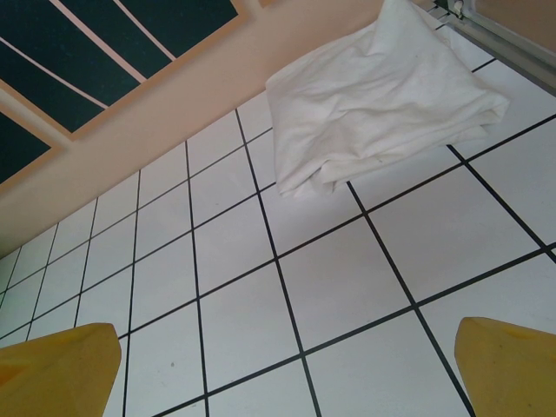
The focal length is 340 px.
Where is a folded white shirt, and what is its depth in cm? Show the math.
Location: (382, 95)
Edge pixels: (272, 125), (461, 60)
Span in pixels = sqrt((461 - 272)^2 + (125 - 60)^2) = 200 px
Physical span ≈ 21.3 cm
Distance = focal length * physical span / span in pixels = 340 * 21.3 / 200 = 36.2 cm
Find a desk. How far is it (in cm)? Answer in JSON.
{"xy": [347, 261], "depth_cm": 31.3}
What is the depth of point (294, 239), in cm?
35.5
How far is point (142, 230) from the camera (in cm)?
49.2
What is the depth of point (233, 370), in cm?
30.8
